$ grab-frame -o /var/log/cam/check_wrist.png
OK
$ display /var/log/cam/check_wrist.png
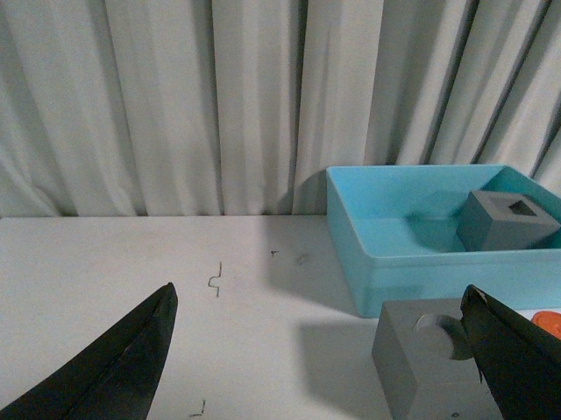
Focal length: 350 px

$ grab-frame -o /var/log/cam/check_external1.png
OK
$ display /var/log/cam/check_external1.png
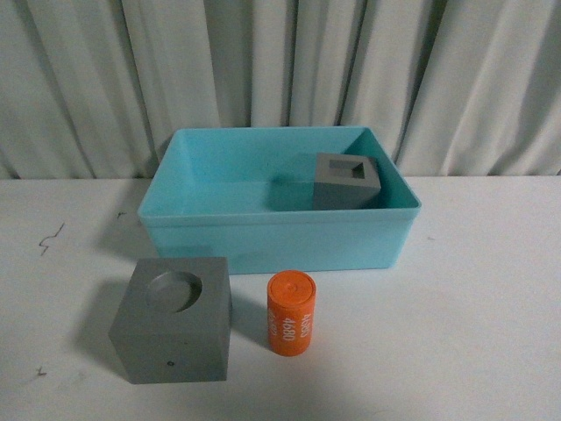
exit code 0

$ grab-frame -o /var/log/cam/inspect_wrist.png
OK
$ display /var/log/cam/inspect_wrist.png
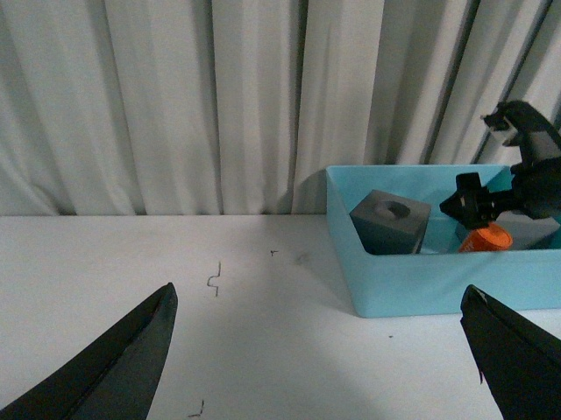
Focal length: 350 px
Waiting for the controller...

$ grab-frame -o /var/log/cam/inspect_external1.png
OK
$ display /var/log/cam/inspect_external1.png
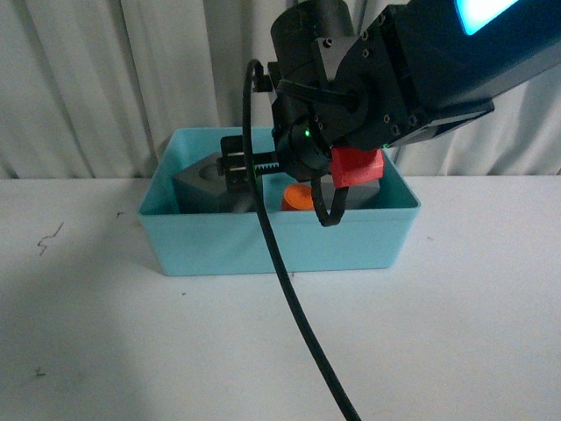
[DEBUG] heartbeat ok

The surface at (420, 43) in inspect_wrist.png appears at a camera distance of 49 cm.
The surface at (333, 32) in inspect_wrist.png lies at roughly 45 cm from the camera.
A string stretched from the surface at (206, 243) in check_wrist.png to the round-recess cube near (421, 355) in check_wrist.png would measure 37 cm.
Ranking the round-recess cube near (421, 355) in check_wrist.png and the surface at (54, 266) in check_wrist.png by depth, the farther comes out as the surface at (54, 266) in check_wrist.png.
